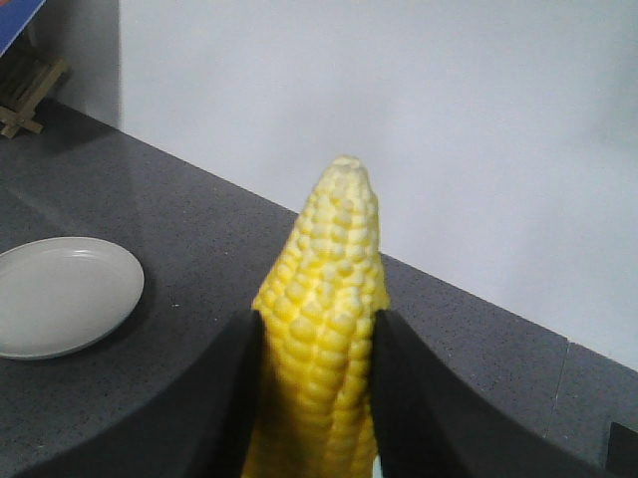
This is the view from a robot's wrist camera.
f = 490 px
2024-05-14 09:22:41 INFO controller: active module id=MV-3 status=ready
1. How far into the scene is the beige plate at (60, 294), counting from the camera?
around 62.9 centimetres
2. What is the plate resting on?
The plate is on a dark speckled surface.
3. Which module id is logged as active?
The active module id is MV-3.
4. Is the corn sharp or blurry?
Blurry
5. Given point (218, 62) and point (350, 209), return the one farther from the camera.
point (218, 62)
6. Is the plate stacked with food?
No, the plate is empty.
